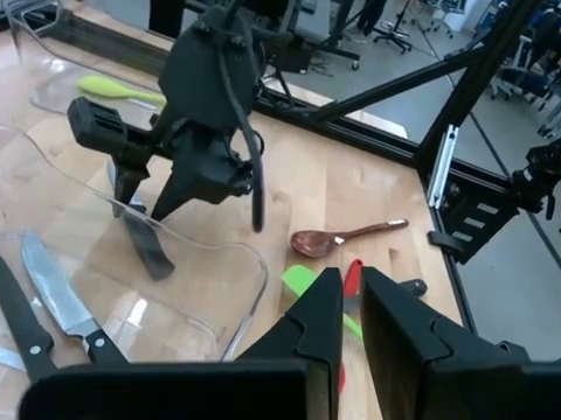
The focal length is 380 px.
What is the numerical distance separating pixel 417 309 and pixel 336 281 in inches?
0.93

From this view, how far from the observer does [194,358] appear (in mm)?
310

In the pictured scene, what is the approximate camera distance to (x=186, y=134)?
0.318m

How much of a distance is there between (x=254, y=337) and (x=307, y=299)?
276 millimetres

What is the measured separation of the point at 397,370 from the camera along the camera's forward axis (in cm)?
7.1

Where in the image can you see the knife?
(147, 246)

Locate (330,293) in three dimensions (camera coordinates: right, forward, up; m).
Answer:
(0.011, 0.085, -0.019)

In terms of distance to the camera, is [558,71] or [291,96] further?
[558,71]

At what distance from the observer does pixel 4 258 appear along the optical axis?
32.8 cm

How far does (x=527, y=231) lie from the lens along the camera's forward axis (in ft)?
7.522

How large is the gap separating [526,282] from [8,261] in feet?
7.239

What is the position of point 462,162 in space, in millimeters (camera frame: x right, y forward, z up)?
(363, 727, 95)

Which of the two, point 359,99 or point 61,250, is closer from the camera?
point 61,250

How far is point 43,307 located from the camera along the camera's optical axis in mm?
306

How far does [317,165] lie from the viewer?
590mm

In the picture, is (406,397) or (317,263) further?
(317,263)

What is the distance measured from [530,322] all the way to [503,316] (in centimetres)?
16.1

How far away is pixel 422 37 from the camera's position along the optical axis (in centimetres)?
459.4
